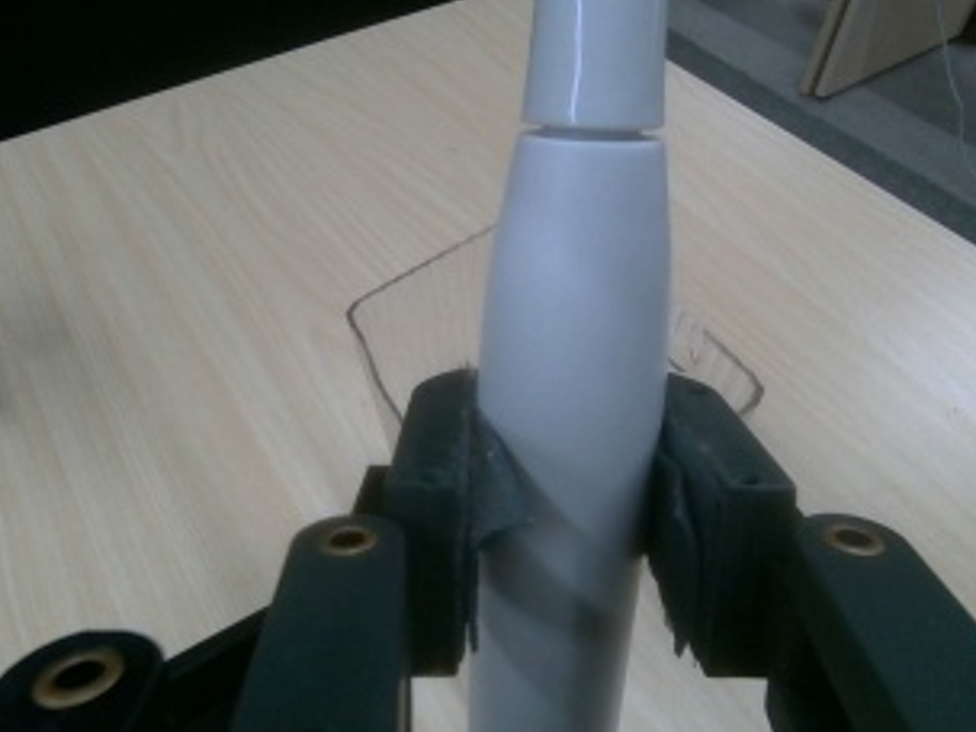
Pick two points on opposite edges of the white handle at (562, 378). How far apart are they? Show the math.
Real size ≈ 2.3 cm
Edges: (479, 375), (665, 382)
Apparent size = √((665 - 479)² + (382 - 375)²) = 186 px
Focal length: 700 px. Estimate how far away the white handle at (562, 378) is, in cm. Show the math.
Distance = focal length · real size / apparent size = 700 · 2.3 / 186 = 8.7 cm
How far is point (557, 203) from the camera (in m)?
0.078
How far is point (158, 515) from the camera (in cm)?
30.5
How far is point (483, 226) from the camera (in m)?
0.424
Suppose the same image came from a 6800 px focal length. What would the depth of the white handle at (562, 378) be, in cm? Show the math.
Distance = focal length · real size / apparent size = 6800 · 2.3 / 186 = 84.1 cm
